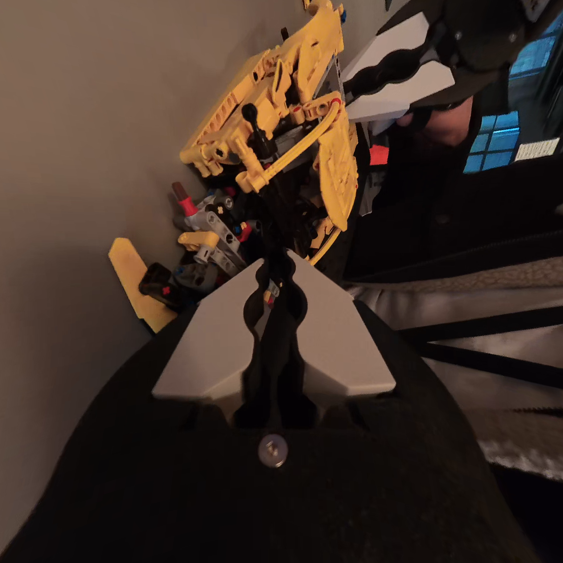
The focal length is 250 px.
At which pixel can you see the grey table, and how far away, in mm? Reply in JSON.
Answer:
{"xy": [63, 141], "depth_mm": 91}

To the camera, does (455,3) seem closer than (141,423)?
No

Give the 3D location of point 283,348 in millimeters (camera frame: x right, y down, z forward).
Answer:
(2, 60, 225)

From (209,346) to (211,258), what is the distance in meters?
0.058

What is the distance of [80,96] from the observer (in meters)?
0.093

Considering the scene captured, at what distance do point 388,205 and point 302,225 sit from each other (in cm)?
28.6

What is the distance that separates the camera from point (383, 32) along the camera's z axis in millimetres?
204

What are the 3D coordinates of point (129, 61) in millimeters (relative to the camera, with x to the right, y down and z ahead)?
(-67, -97, 107)

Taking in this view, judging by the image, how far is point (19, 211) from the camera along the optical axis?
0.273ft

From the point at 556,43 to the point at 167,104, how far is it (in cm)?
761.3

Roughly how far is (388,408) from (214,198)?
122mm

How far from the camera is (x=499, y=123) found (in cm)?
496.6

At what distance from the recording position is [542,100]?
4.688 m

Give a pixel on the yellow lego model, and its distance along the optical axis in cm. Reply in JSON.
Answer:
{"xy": [271, 109], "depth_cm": 12.7}

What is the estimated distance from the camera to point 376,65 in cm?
20.6

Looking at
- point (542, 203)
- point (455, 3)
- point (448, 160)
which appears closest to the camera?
point (455, 3)

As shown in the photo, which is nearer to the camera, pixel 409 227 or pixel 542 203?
pixel 542 203

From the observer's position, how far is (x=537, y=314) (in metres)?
0.228

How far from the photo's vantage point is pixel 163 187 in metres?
0.127
